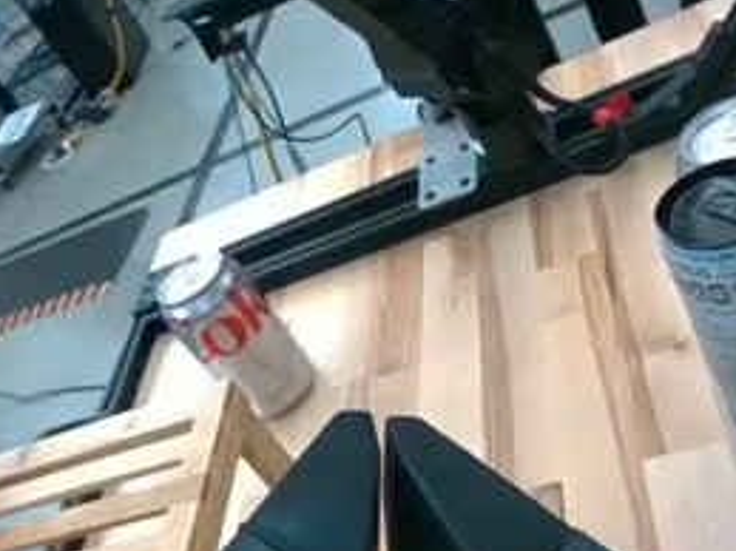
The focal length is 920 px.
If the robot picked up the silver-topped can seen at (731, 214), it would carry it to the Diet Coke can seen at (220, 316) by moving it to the left in the frame.
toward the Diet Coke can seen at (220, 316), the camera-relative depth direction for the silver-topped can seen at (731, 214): farther
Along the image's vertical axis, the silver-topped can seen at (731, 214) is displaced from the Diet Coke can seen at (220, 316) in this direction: up.
